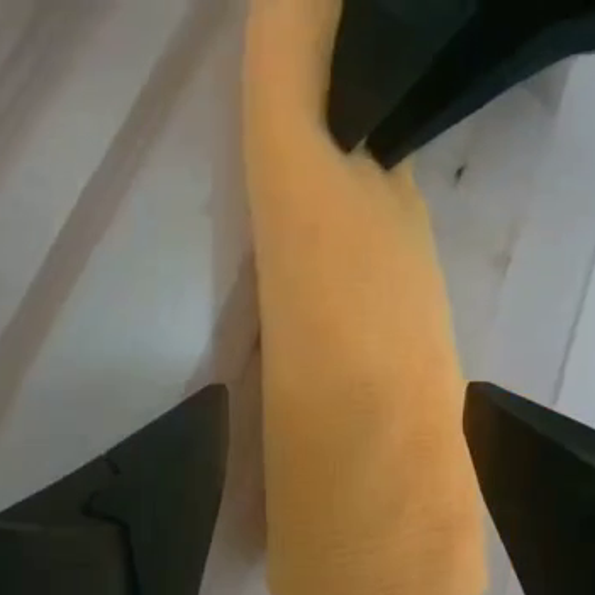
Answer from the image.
TCP delta to the cloth at (373, 502): right 0.008 meters / down 0.033 meters / forward 0.009 meters
